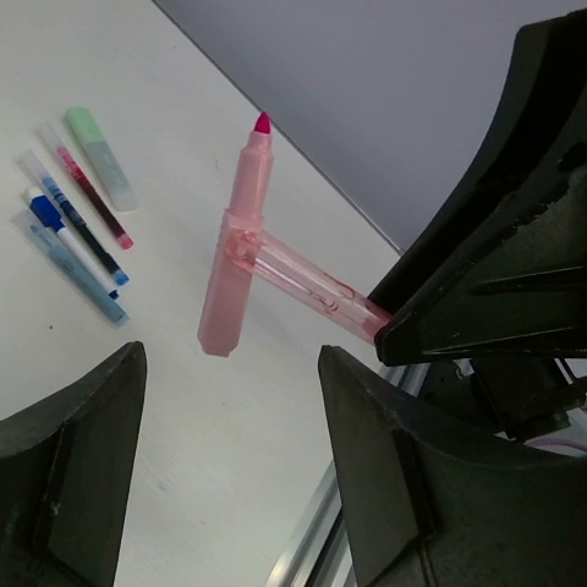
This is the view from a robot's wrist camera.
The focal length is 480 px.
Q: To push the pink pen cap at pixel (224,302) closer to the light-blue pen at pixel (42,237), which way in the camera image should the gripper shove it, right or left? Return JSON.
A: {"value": "left"}
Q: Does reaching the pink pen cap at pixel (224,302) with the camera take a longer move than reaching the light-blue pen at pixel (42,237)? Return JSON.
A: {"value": "no"}
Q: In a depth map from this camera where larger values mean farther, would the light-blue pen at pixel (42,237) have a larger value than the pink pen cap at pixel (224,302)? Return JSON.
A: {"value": "yes"}
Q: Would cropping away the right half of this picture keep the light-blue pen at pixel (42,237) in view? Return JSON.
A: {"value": "yes"}
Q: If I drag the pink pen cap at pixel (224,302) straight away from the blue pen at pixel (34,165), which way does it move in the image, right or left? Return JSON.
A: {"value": "right"}
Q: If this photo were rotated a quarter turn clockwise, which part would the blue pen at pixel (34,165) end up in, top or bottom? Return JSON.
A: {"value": "top"}
